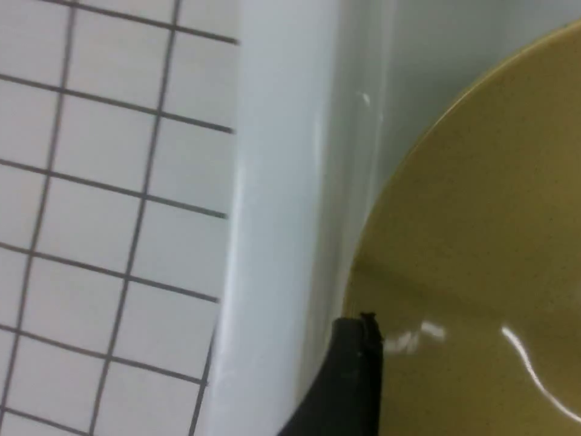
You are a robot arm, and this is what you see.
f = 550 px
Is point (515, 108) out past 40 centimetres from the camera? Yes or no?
no
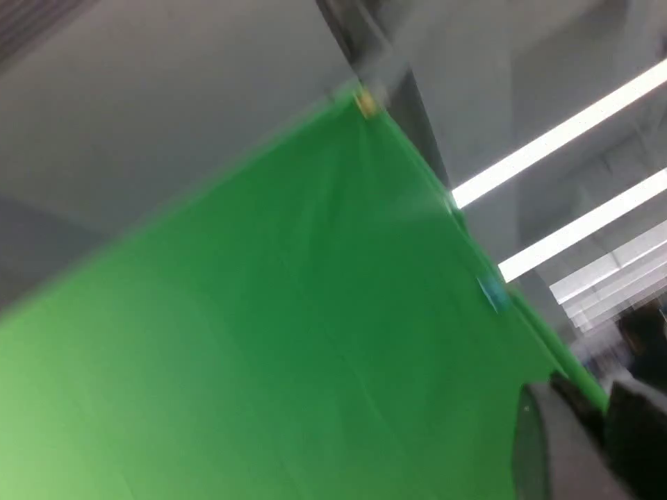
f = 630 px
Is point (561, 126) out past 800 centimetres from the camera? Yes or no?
no
